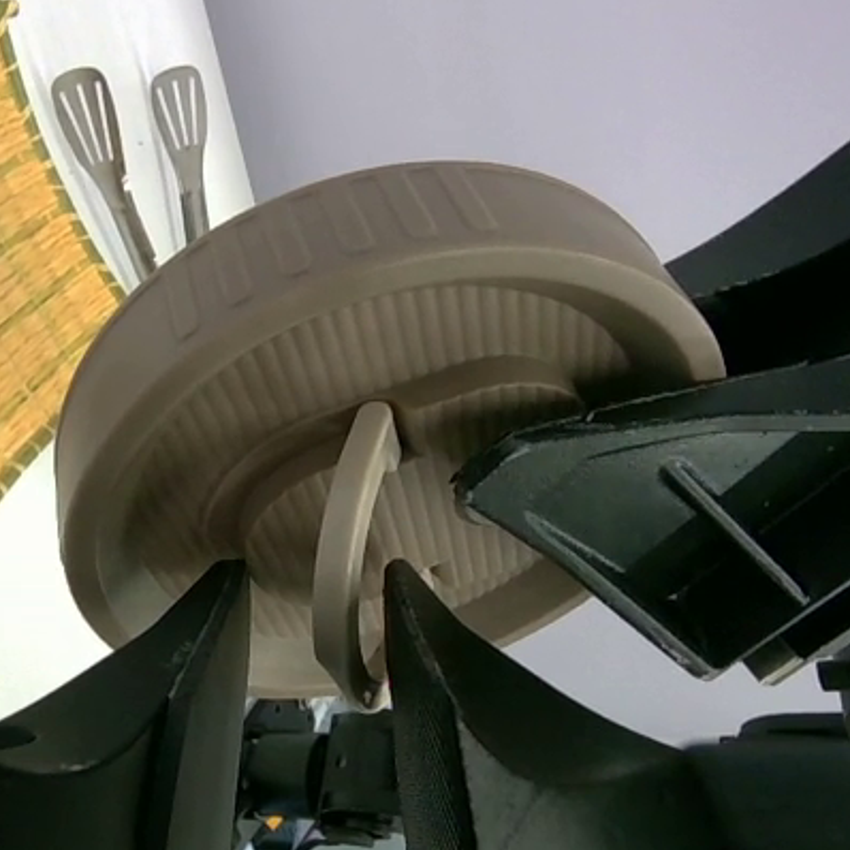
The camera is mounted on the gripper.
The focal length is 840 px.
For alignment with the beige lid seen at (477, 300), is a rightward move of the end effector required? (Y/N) Y
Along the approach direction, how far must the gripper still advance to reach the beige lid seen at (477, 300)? 0.014 meters
